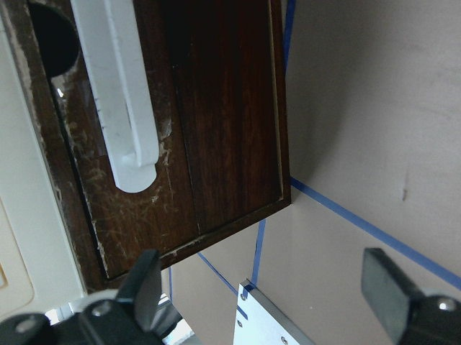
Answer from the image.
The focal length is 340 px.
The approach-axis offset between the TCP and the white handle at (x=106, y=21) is 5.9 centimeters.
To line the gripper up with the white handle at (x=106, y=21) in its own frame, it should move 8.8 centimeters left and 11.6 centimeters up.
